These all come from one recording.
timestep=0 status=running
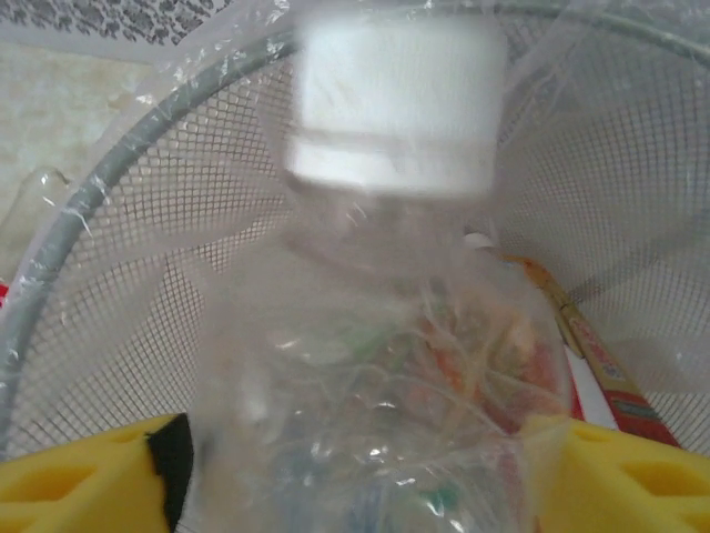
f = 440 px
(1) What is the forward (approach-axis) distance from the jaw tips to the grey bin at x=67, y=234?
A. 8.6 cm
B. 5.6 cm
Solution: B
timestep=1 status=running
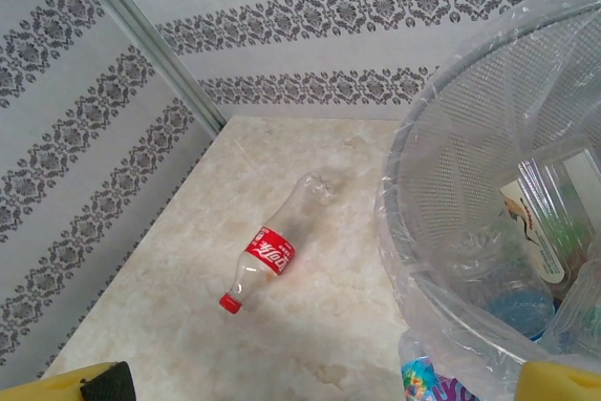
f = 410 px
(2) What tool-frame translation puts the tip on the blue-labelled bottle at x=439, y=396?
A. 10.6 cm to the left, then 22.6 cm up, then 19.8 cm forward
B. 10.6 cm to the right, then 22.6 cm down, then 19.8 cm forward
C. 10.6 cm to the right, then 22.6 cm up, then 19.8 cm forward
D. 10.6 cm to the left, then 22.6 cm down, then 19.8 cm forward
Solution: B
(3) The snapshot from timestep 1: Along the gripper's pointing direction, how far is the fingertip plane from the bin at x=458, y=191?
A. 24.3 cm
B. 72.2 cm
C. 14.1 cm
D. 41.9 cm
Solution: A
